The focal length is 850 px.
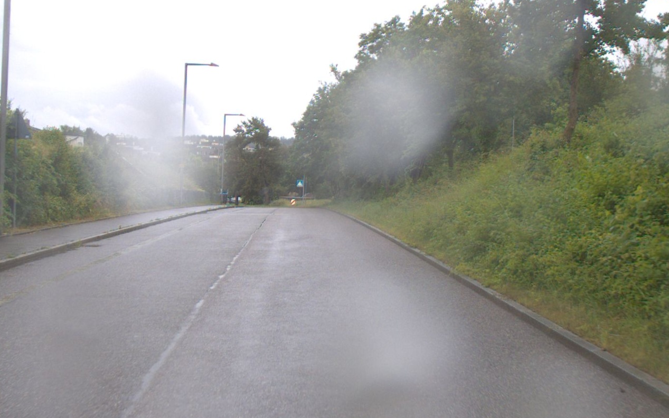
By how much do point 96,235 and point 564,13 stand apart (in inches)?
513

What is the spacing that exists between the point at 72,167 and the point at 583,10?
16.9 m

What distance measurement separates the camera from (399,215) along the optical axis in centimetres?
3174

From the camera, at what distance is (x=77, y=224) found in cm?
2494

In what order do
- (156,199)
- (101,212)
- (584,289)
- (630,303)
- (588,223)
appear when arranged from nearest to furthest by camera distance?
(630,303)
(584,289)
(588,223)
(101,212)
(156,199)

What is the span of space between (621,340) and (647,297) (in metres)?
0.79

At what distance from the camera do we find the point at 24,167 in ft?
71.9

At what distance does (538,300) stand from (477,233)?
492cm

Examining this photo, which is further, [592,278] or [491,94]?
[491,94]

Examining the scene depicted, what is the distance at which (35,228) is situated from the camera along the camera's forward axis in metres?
21.7

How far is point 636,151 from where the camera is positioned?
42.7ft

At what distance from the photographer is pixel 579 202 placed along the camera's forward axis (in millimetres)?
12790

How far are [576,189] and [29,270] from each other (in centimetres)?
898

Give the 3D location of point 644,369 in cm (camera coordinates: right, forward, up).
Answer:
(243, 679, -120)

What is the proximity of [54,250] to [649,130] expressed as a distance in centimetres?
1163

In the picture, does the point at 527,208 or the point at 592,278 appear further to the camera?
the point at 527,208

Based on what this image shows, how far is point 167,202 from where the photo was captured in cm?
4668

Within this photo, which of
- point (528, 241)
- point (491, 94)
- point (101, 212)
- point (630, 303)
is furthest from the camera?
point (491, 94)

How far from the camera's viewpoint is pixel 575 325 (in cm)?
860

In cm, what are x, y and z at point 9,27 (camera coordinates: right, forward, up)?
(-729, 1884, 388)

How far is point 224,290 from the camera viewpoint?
1159 cm

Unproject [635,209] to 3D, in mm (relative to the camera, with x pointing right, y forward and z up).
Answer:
(3667, 10490, -5)

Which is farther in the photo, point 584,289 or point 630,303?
point 584,289
